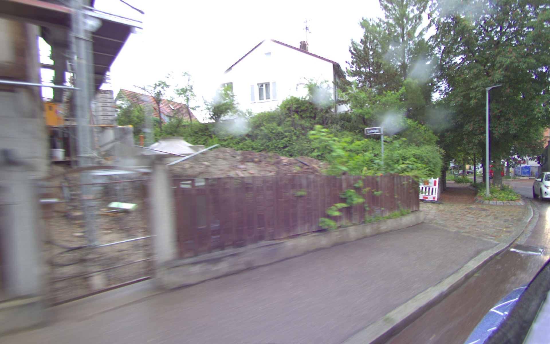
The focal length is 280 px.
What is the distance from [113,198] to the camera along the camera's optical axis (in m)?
2.97

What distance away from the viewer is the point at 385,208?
627 centimetres

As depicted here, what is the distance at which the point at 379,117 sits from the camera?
1496 centimetres

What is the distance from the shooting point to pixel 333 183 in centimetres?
509

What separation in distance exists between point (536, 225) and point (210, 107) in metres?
15.9

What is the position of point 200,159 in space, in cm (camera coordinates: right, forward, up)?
(-186, 747, 23)

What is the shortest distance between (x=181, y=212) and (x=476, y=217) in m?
8.82

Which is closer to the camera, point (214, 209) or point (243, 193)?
point (243, 193)

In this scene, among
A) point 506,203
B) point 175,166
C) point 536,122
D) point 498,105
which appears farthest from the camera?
point 536,122

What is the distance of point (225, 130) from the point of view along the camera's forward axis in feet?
60.9

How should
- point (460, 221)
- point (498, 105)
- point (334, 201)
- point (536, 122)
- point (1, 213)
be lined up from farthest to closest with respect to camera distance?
point (536, 122) → point (498, 105) → point (460, 221) → point (334, 201) → point (1, 213)

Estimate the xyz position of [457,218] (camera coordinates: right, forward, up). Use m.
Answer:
(5.60, 8.55, -1.44)

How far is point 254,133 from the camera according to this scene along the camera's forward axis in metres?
17.2

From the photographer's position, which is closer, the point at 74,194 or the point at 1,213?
the point at 1,213

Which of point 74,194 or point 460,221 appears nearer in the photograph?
point 74,194

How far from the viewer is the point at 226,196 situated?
3.58 metres

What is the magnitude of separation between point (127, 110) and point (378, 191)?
2163 centimetres

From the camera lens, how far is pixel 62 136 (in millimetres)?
11311

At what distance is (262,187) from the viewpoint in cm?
398

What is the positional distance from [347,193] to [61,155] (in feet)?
32.8

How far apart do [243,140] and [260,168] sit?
10.7m

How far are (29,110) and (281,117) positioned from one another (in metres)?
13.8

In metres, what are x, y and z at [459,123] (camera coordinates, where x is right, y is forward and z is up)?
(10.55, 15.95, 2.42)
